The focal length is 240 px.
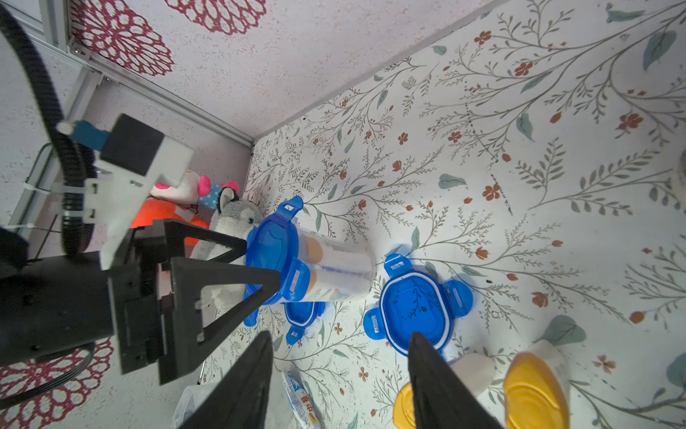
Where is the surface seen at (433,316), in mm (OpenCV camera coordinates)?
(101, 107, 259)

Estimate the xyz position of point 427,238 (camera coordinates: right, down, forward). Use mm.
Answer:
(104, 32, 287)

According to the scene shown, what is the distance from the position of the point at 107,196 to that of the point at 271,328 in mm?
368

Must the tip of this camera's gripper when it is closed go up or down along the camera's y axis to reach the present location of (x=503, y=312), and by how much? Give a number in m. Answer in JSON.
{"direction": "down", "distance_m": 0.038}

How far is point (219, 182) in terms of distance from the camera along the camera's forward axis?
72.9 cm

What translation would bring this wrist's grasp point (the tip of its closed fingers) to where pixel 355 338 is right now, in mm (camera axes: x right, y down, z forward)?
(20, 109, 223)

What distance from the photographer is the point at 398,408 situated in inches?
5.80

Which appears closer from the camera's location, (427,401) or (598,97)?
(427,401)

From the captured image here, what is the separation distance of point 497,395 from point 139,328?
279 millimetres

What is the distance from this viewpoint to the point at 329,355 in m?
0.340

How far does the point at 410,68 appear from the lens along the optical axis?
0.377 m

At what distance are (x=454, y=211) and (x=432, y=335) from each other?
12.8 cm

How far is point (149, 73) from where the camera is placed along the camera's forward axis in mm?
571

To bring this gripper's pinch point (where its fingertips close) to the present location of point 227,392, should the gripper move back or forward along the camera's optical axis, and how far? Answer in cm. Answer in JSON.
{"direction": "back", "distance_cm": 3.0}

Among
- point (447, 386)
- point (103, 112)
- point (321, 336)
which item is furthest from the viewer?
point (103, 112)

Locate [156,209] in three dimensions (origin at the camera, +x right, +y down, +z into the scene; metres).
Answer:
(-0.411, -0.001, 0.534)

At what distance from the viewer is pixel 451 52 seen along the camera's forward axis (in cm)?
33.2

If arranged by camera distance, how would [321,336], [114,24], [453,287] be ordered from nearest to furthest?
1. [453,287]
2. [321,336]
3. [114,24]

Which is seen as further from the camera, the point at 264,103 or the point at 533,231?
the point at 264,103

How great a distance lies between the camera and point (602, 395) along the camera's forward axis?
0.171 m

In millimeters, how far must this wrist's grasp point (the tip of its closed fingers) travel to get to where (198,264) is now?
107

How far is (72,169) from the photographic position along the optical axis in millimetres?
142

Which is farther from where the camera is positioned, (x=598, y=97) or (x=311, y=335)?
(x=311, y=335)

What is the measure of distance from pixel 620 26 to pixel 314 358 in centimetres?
48.7

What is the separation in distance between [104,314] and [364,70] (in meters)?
0.494

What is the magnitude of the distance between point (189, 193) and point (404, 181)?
1.684 feet

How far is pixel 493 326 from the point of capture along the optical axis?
0.732ft
